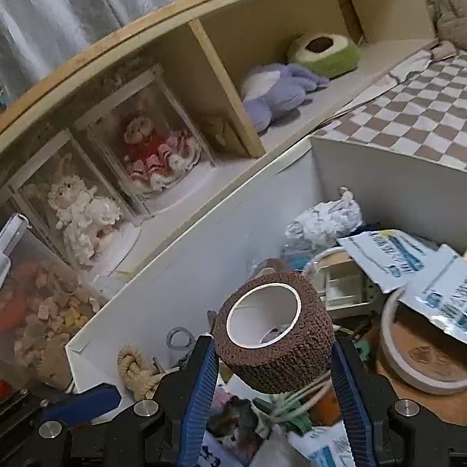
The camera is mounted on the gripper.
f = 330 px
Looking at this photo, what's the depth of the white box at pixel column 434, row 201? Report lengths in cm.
~26.0 centimeters.
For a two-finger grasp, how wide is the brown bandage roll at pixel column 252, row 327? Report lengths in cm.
~3.9 centimeters.
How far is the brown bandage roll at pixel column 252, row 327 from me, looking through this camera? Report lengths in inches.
~4.9 inches.
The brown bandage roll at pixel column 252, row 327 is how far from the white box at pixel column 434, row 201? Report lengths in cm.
~21.4 centimeters.
